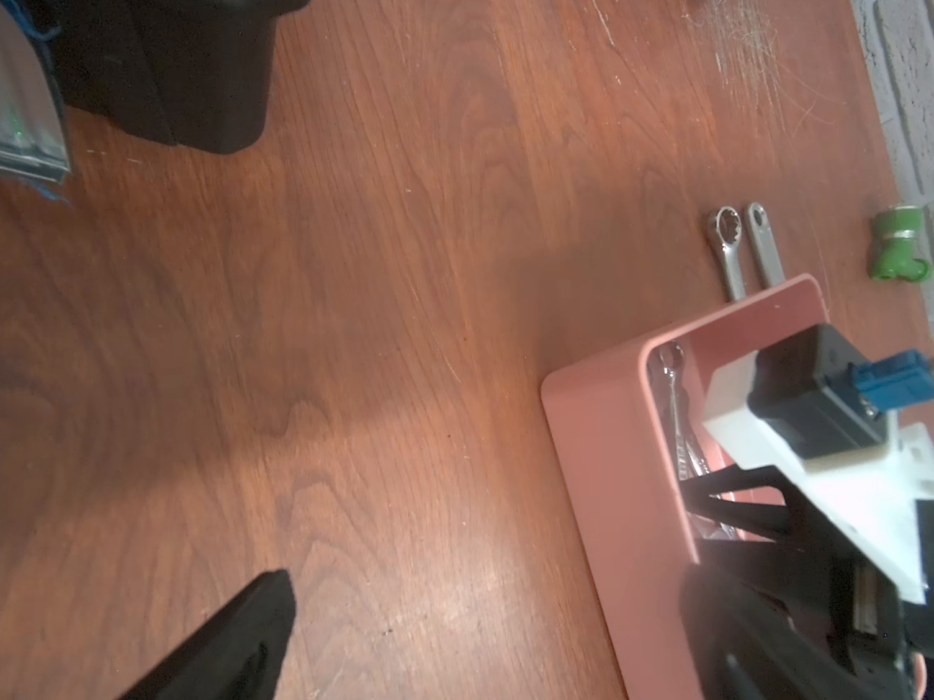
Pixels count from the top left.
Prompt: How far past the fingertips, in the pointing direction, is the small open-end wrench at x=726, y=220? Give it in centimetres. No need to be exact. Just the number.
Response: 28

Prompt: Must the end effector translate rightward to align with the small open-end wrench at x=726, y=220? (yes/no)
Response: yes

